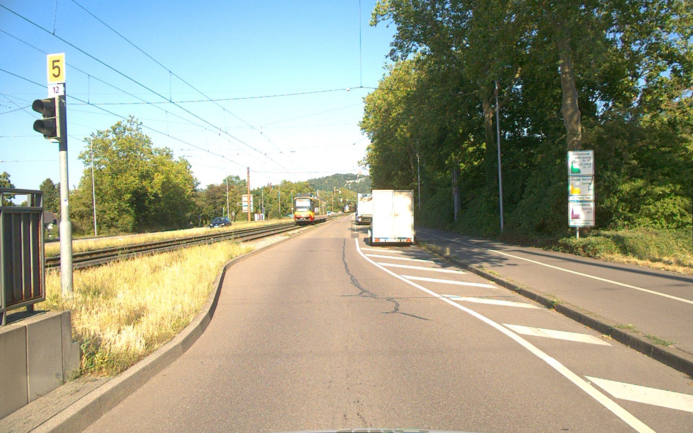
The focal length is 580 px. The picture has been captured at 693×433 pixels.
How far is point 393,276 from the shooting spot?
14276 mm

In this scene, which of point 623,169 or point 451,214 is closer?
point 623,169

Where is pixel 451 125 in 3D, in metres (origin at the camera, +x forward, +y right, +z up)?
(36.94, 6.30, 5.32)

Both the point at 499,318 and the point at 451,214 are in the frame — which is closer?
the point at 499,318

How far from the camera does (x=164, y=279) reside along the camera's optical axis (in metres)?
9.83

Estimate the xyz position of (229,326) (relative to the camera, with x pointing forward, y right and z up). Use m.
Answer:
(7.96, -1.68, -1.48)

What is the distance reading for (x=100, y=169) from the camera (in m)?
74.5

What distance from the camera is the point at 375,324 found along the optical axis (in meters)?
8.06

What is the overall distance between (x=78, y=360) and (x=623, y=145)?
18674 mm

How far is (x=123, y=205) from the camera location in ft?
234

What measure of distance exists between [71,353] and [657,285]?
947cm

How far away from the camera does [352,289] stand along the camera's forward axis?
464 inches

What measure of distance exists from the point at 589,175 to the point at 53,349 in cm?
1618

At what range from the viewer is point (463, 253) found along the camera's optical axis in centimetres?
1978

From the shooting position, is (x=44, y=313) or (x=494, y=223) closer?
(x=44, y=313)

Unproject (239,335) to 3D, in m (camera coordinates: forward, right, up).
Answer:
(7.34, -1.42, -1.47)

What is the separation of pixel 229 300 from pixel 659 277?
8308mm

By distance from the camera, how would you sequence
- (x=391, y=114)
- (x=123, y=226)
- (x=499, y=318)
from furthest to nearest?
(x=123, y=226) > (x=391, y=114) > (x=499, y=318)

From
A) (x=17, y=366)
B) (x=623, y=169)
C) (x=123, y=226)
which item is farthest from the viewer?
(x=123, y=226)

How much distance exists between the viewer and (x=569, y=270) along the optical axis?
13.4 m

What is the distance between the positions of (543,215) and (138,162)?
200 feet

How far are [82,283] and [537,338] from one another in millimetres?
7391

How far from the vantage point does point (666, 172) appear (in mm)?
18616
